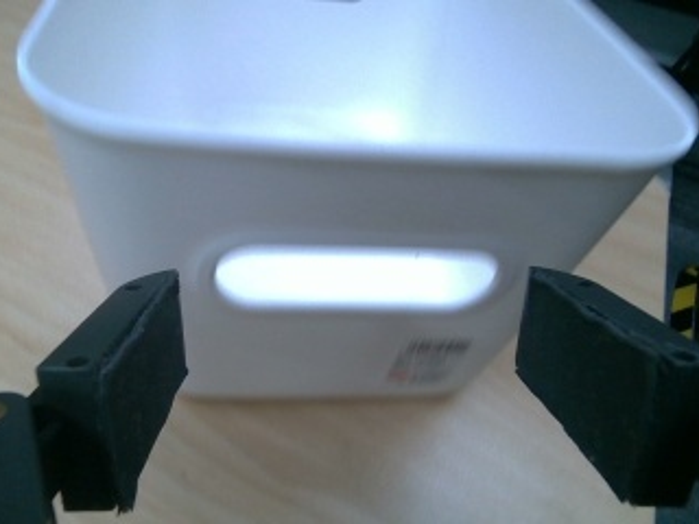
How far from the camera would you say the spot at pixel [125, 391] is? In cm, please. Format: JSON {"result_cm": 6.9}
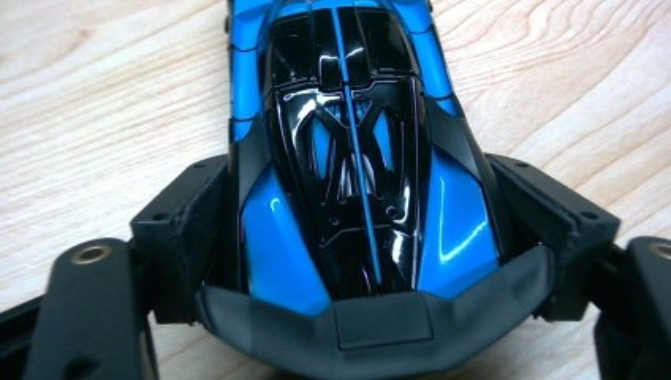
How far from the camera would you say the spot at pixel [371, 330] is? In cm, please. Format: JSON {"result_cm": 6.1}
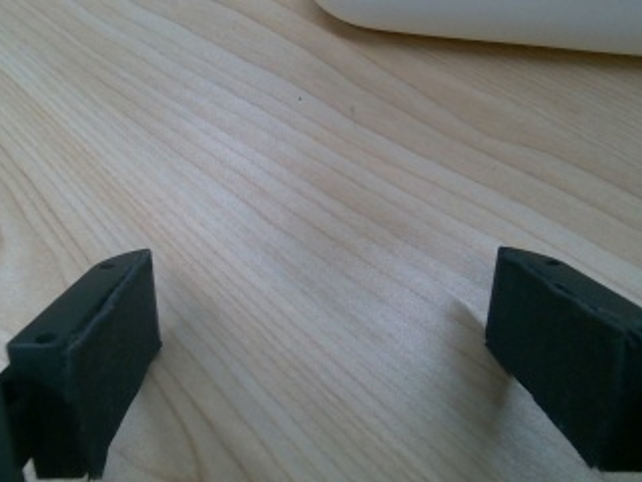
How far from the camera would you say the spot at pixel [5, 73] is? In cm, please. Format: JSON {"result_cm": 14.3}
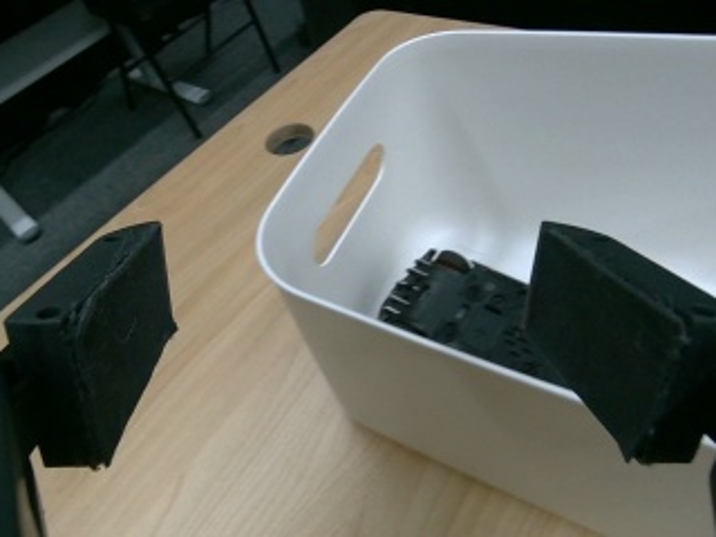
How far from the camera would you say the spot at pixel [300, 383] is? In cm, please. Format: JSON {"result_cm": 31.1}
